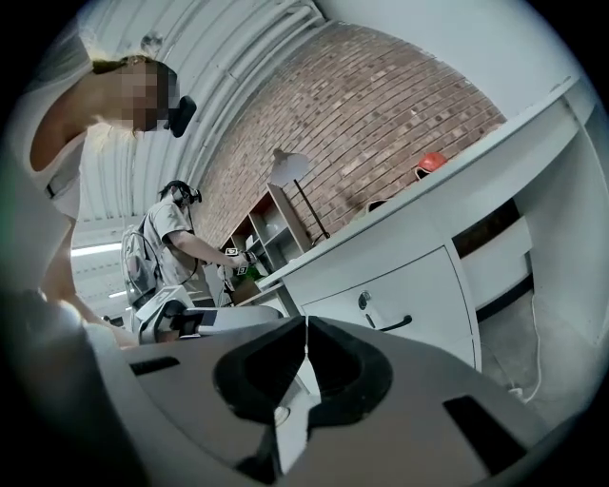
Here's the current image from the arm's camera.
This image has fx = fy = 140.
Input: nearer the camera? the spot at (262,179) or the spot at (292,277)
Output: The spot at (292,277).
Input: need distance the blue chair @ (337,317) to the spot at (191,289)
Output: Not in the image.
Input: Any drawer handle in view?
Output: Yes.
